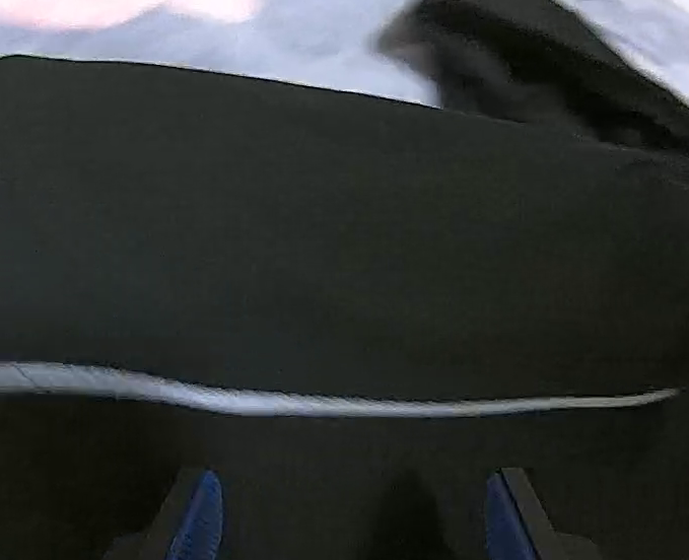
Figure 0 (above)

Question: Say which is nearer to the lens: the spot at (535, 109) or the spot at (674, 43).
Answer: the spot at (535, 109)

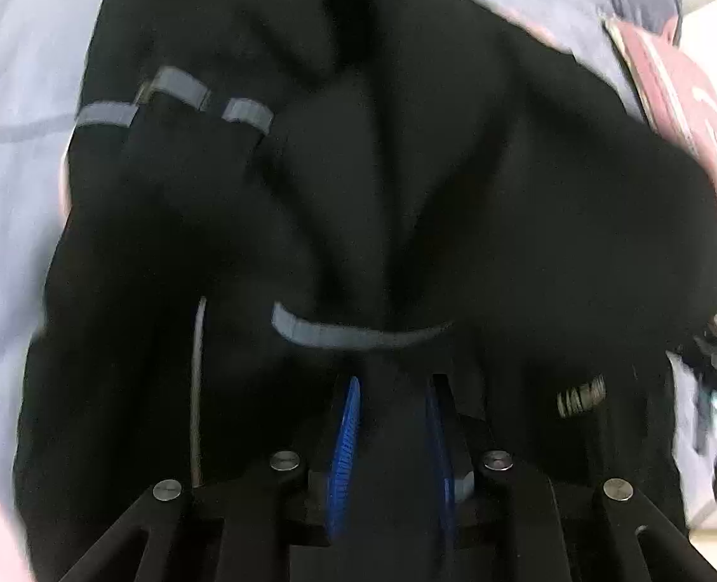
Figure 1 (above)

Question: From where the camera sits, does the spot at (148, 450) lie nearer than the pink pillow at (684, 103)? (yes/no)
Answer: yes

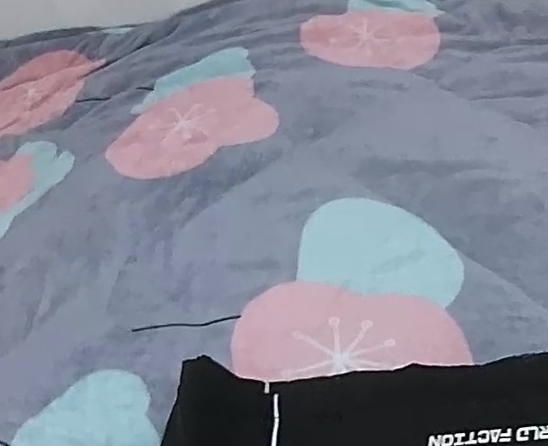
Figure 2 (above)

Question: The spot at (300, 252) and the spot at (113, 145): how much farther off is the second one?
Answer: ~0.21 m

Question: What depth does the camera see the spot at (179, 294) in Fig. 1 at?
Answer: ~0.14 m

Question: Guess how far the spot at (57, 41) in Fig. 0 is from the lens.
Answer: ~0.30 m

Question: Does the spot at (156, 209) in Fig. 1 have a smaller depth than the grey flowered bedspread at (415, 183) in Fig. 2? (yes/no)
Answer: yes

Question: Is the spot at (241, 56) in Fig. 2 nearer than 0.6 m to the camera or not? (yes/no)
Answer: no

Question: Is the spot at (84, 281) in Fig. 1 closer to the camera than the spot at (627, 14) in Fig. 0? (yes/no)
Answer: yes

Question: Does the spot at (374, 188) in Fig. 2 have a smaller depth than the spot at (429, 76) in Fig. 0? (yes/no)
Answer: no

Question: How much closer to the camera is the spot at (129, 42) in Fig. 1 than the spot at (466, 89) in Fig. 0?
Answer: 0.26 m

